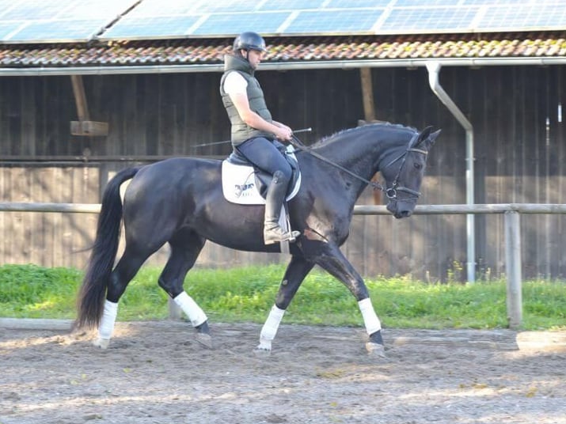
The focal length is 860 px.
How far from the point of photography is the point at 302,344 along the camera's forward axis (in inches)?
305

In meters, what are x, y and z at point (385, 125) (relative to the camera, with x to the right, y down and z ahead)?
(0.92, -0.77, 7.66)

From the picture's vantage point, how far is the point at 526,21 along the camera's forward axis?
11.2m

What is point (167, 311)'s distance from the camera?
897cm

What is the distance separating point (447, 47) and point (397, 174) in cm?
444

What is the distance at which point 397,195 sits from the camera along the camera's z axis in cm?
742

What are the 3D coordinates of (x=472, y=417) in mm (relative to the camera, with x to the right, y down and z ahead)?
(1183, 1285, 5387)

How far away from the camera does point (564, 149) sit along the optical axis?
11.7 metres

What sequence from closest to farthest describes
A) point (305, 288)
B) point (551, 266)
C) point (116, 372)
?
point (116, 372), point (305, 288), point (551, 266)

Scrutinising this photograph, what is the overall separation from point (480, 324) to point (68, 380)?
3.93m

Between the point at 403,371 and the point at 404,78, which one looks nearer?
the point at 403,371

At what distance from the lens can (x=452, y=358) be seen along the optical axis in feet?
23.6

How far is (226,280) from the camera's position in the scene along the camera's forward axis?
32.3ft

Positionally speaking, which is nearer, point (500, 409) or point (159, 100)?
point (500, 409)

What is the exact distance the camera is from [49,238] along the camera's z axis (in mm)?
13449

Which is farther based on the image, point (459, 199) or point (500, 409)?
point (459, 199)

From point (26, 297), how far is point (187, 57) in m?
4.00

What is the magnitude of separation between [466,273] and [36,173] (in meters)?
6.77

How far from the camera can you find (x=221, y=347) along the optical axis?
7.65 metres

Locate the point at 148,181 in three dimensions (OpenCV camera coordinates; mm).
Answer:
(-1179, -267, 7523)

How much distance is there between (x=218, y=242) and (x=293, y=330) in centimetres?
120

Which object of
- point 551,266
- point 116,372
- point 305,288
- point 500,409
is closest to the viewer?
point 500,409

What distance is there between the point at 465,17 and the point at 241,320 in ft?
18.6
